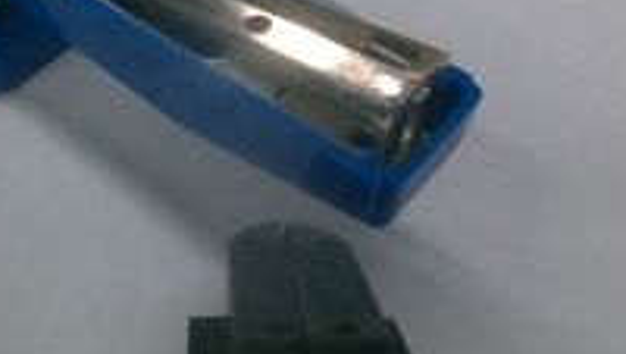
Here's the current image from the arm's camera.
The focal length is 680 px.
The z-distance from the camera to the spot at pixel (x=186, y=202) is 12.5 cm.
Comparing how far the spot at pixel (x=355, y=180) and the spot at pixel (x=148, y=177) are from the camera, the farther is the spot at pixel (x=148, y=177).
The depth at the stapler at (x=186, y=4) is 10.3 cm.
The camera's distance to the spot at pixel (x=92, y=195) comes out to 12.3 cm.
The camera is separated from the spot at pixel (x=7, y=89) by 13.5 cm.
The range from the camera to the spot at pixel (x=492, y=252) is 12.7 cm.
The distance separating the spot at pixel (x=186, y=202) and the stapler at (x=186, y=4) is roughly 3.8 cm.
